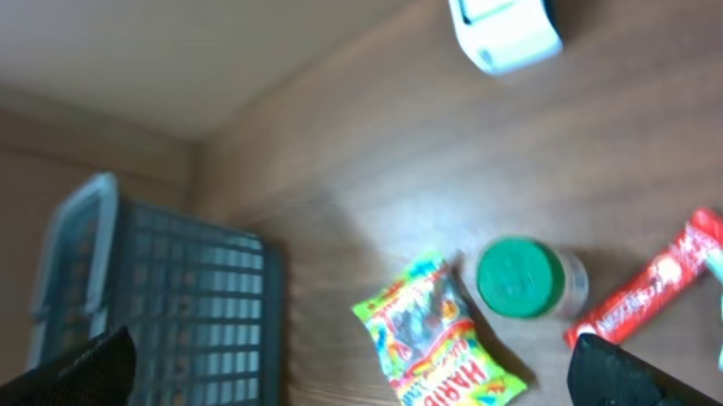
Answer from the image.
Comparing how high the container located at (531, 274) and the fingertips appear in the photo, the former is higher.
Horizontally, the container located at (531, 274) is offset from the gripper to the right.
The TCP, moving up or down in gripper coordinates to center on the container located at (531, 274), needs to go 0.137 meters down.
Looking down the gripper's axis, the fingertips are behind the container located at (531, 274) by 0.221 meters.
